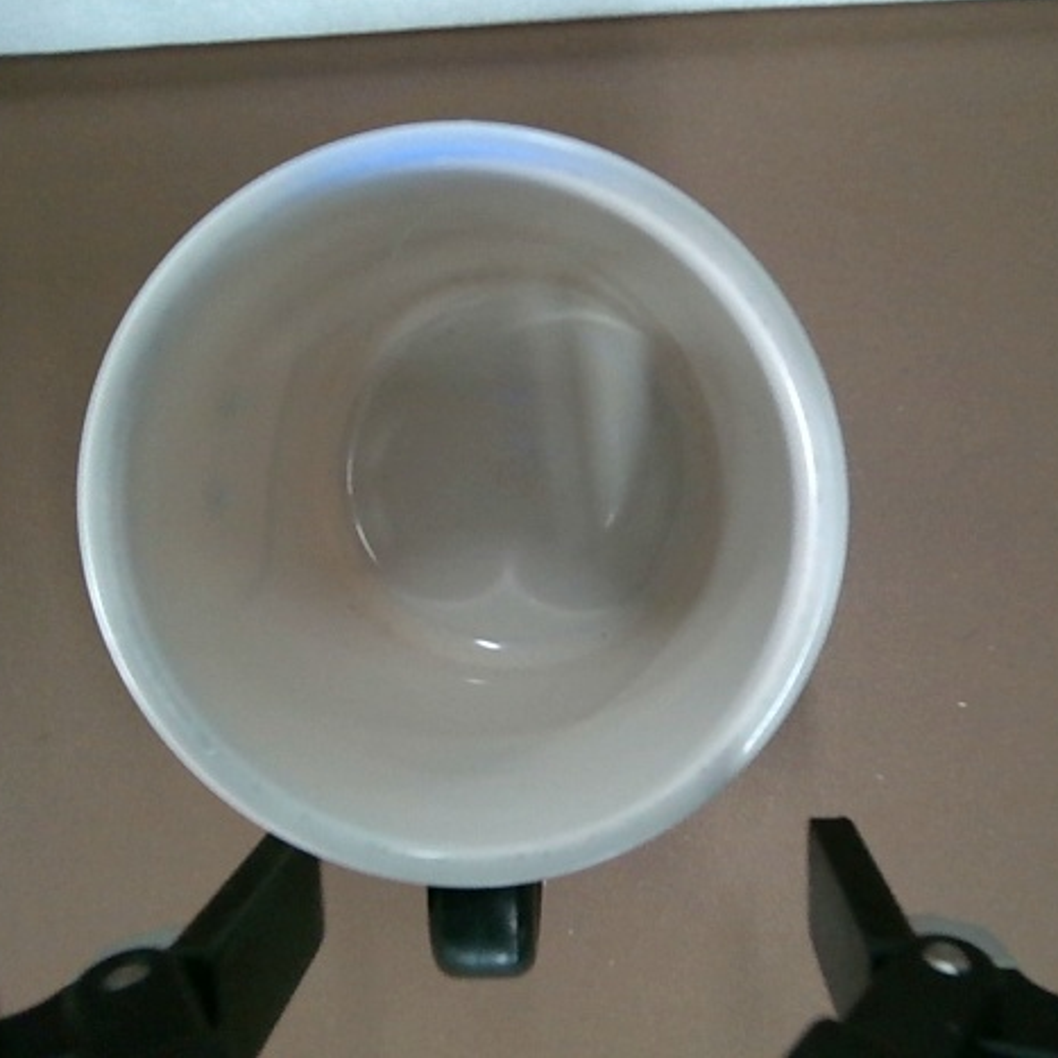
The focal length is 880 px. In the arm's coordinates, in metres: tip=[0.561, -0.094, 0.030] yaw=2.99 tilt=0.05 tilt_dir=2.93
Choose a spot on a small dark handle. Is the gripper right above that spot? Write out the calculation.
Small dark handle: pixel (488, 927)
Where the gripper would land: (566, 836)
Error right in the picture ≈ -0.010 m
Error up in the picture ≈ 0.002 m
Picture right, in the arm's axes = (cos(yaw), sin(yaw)) = (cos(2.99), sin(2.99)) = (-0.989, 0.151)
Picture up, in the arm's axes = (-sin(yaw), cos(yaw)) = (-0.151, -0.989)
Move = error right × picture right + error up × picture up = -0.010 × (-0.989, 0.151) + 0.002 × (-0.151, -0.989) = (0.010, -0.003) m
Goal = tip + move = (0.561, -0.094) + (0.010, -0.003) = (0.571, -0.097) m
Length of the move = √(0.010² + (-0.003)²) = 0.010 m
Lined up (within 0.02 m)? 0.010 < 0.02, so yes
